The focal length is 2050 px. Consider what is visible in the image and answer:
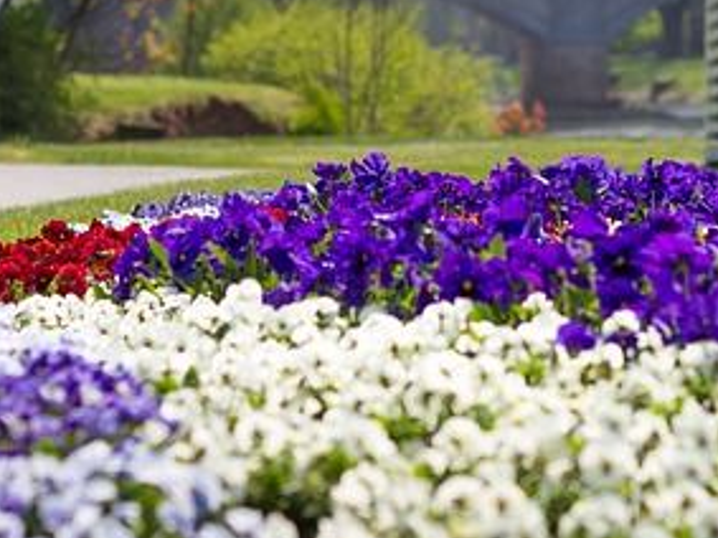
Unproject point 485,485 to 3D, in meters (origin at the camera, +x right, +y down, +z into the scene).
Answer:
(0.23, 0.39, 3.68)

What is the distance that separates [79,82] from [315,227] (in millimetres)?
23851

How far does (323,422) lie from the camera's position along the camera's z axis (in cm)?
405

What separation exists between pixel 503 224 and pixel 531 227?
208mm

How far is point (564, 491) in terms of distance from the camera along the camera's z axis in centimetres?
371

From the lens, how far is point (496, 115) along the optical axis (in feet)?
132

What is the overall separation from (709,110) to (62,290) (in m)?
9.17

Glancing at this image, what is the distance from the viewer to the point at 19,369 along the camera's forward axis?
162 inches

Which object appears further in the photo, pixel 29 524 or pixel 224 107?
pixel 224 107

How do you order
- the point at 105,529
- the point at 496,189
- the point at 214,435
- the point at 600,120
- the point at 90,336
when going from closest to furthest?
the point at 105,529 → the point at 214,435 → the point at 90,336 → the point at 496,189 → the point at 600,120

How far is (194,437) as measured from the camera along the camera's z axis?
3710 mm

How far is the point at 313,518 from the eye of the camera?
3.76 m

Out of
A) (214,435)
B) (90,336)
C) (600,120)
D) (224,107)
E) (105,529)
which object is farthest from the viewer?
(600,120)

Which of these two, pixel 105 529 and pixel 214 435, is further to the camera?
pixel 214 435

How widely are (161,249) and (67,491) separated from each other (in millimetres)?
2790

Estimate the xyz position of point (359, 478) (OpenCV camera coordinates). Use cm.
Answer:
(0, 36, 352)

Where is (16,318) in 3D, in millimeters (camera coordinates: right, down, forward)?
(-915, 132, 5555)

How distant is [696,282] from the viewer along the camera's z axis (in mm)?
4784

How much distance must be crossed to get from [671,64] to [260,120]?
51.0 m

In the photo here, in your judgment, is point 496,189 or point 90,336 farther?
point 496,189

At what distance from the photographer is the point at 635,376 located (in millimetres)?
4081

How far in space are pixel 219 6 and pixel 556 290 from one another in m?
38.1

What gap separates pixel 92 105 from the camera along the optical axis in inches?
1019
